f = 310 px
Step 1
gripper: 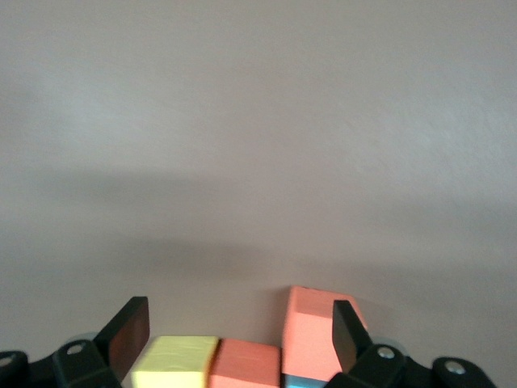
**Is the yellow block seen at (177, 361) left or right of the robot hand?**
left

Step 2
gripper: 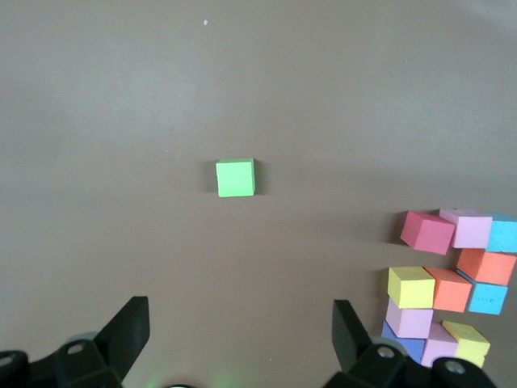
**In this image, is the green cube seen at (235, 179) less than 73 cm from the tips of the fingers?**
yes

